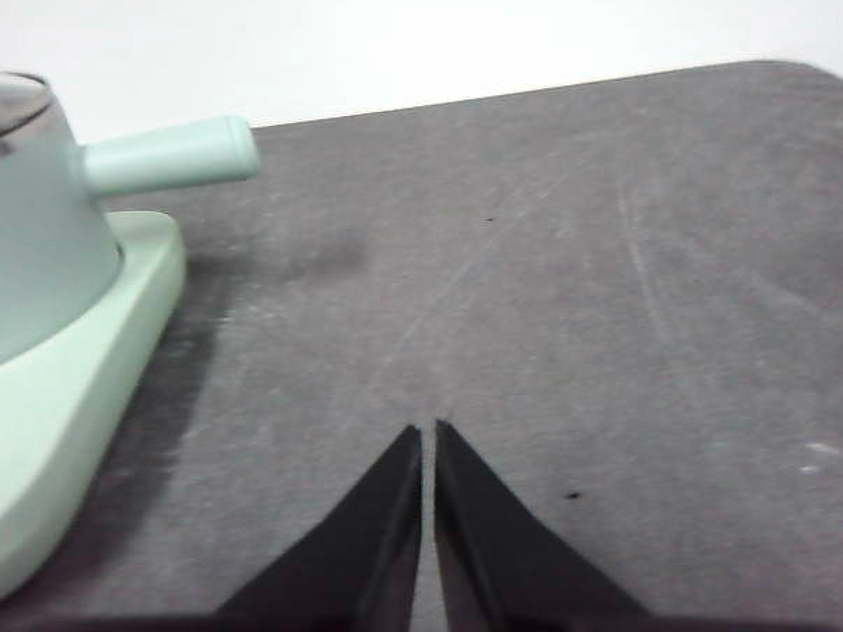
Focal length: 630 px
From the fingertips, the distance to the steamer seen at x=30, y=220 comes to 0.233 metres.
